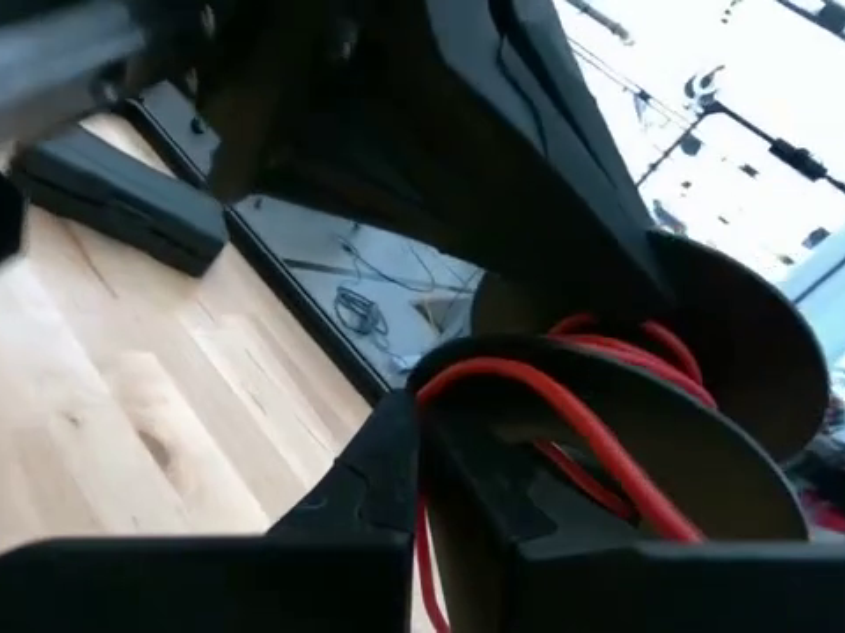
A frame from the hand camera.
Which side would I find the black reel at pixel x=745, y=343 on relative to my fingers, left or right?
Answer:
right
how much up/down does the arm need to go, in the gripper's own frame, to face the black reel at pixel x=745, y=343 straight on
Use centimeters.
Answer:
up: 1.7 centimetres
